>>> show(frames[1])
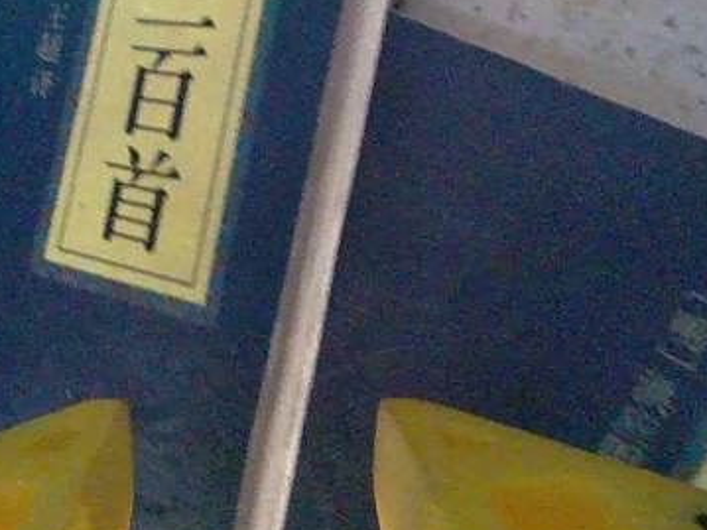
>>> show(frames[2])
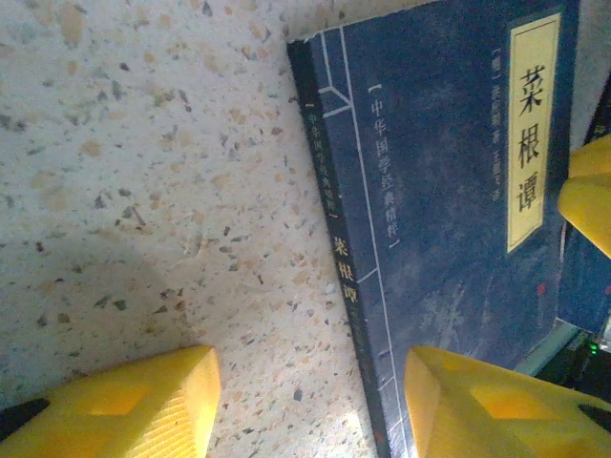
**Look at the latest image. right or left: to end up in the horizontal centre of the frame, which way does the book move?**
Left

